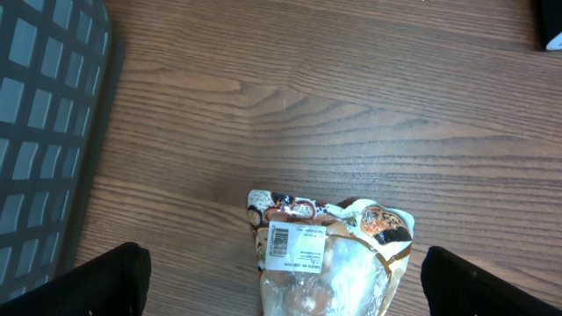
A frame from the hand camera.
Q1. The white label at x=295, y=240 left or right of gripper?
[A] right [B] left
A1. [A] right

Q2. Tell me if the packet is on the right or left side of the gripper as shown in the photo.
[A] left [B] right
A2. [B] right

